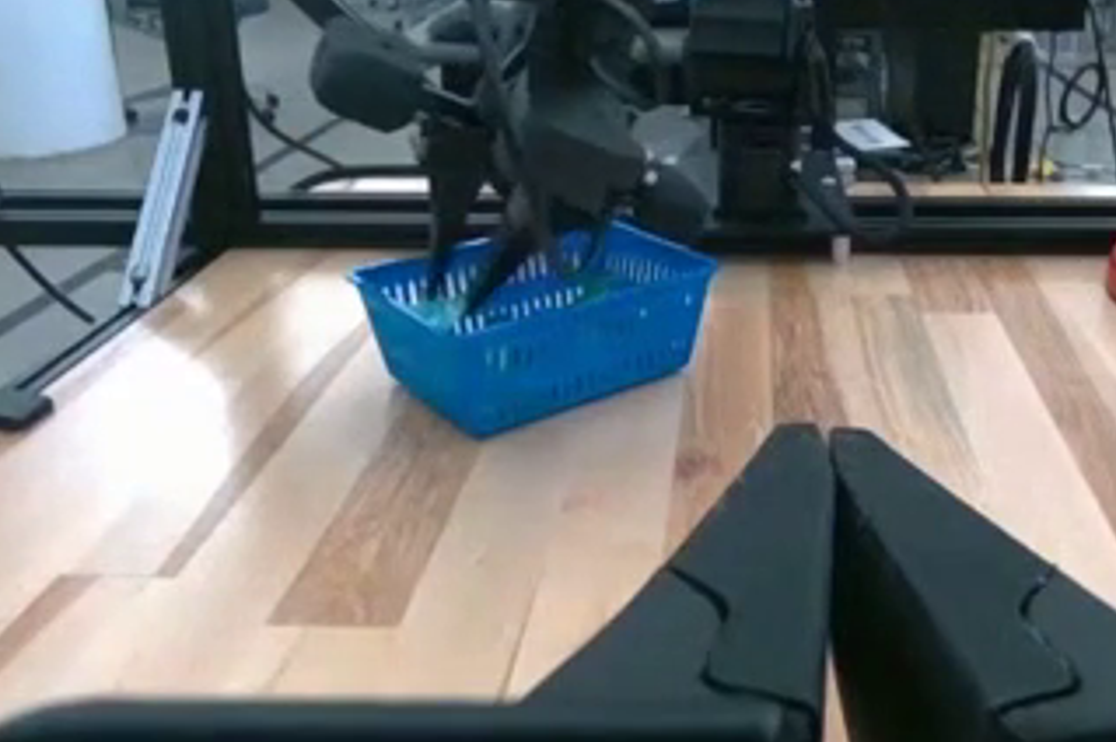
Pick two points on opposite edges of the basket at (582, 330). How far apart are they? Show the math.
True span ≈ 15.2 cm
Edges: (385, 357), (702, 304)
Apparent span = √((702 - 385)² + (357 - 304)²) = 321 px
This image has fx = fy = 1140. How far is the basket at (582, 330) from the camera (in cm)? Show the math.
Distance from the camera = focal length · true span / apparent span = 1140 · 15.2 / 321 = 54.0 cm
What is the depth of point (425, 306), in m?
0.551
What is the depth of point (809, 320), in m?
0.645
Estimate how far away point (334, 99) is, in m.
0.471
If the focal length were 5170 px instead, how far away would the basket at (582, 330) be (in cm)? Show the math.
Distance from the camera = focal length · true span / apparent span = 5170 · 15.2 / 321 = 244.8 cm
